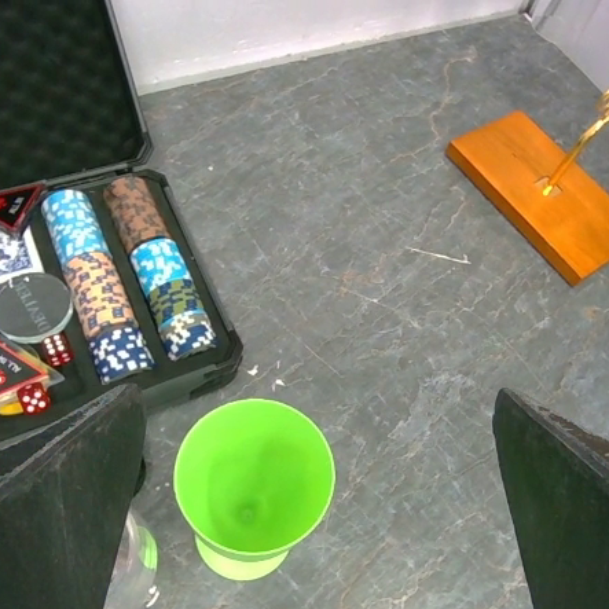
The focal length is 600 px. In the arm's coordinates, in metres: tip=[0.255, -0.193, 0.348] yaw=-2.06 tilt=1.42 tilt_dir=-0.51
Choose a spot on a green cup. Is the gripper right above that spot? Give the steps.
Green cup: pixel (253, 463)
Going straight down, the gripper lands at: (270, 546)
Error right in the picture ≈ -0.009 m
Error up in the picture ≈ 0.062 m
Picture right, in the arm's axes = (cos(yaw), sin(yaw)) = (cos(-2.06), sin(-2.06)) = (-0.470, -0.883)
Picture up, in the arm's axes = (-sin(yaw), cos(yaw)) = (0.883, -0.470)
Move = error right × picture right + error up × picture up = -0.009 × (-0.470, -0.883) + 0.062 × (0.883, -0.470) = (0.059, -0.021) m
Goal = tip + move = (0.255, -0.193) + (0.059, -0.021) = (0.314, -0.214) m
Length of the move = √(0.059² + (-0.021)²) = 0.063 m
Lined up (within 0.02 m)? 0.063 ≥ 0.02, so no
